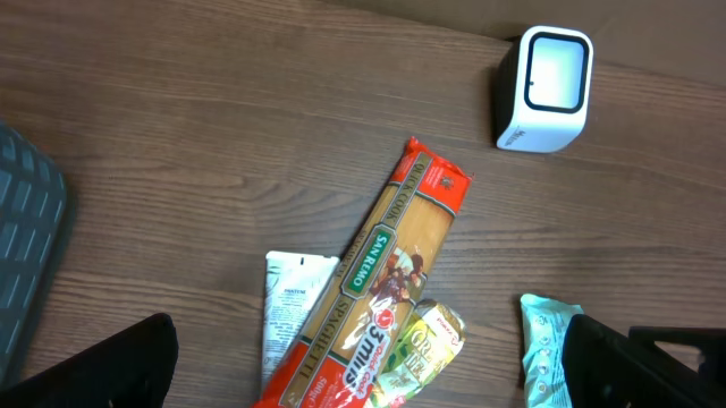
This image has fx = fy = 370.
### how much to nudge the hand left or right for the yellow-green packet
6.0 cm to the right

### Is the fingertip distance to the cream tube at pixel [298, 271] shorter than 60 cm?
yes

### How far ahead of the fingertips, along the gripper's axis, is the yellow-green packet?
roughly 18.0 cm

### quick one: wrist camera frame, up or down for the fingers to point at the yellow-green packet
down

